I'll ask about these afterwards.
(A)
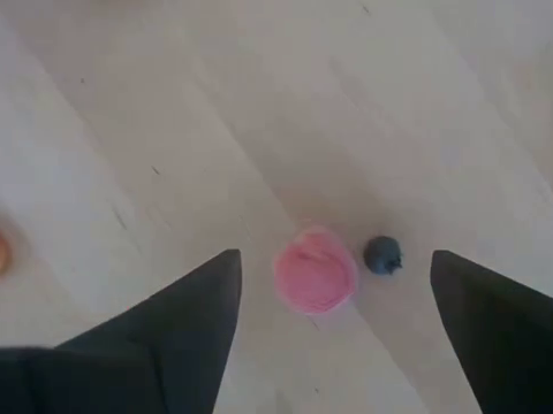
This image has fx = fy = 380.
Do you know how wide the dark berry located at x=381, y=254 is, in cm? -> 1.4cm
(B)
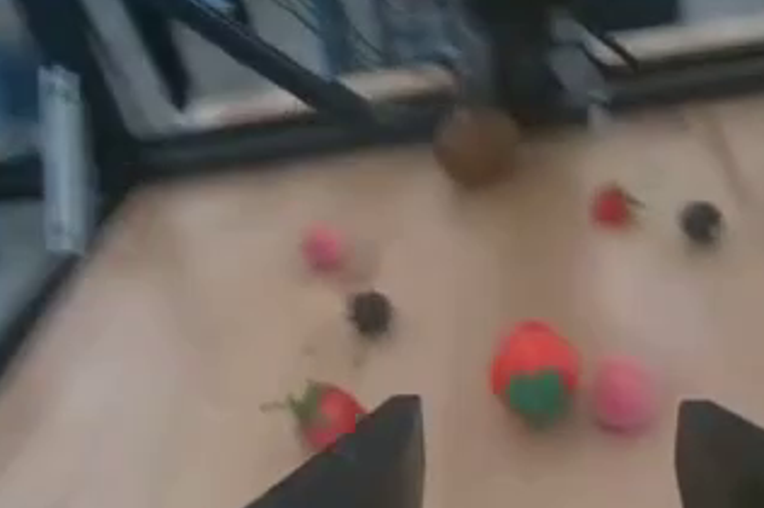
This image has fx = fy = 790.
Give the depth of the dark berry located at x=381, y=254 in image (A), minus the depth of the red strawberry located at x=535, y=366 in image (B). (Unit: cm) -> -20.9cm
